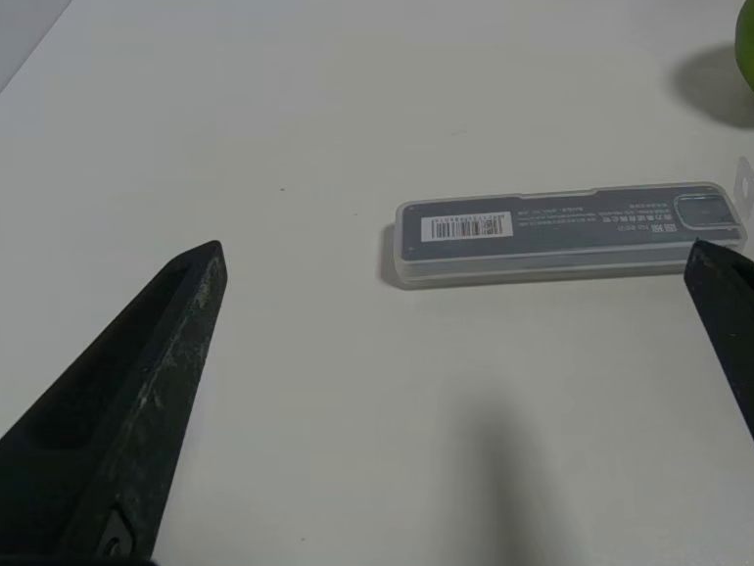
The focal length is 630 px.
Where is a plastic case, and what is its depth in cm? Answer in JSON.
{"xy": [606, 232], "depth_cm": 22.6}
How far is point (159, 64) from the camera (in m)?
0.392
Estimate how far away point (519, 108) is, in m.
0.314
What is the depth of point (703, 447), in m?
0.183
